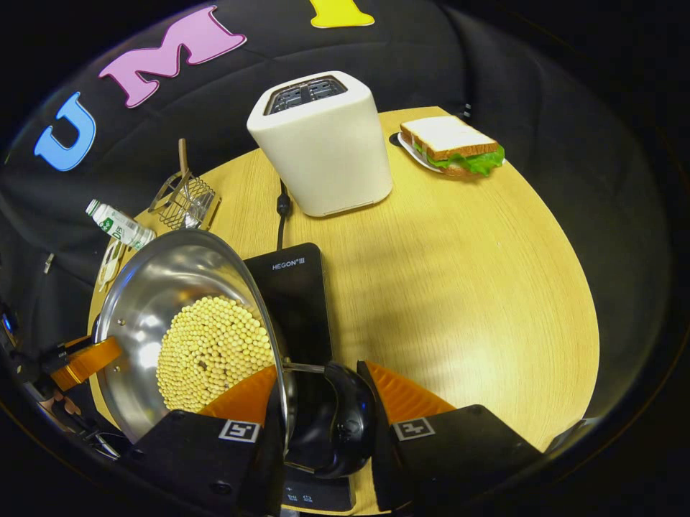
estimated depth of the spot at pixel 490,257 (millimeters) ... 223
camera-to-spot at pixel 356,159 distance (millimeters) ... 216
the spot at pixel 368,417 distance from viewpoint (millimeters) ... 76
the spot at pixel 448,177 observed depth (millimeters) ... 293
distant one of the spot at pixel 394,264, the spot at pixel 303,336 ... spot at pixel 394,264
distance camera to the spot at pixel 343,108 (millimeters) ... 159
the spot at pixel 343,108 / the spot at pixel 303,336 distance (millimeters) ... 224
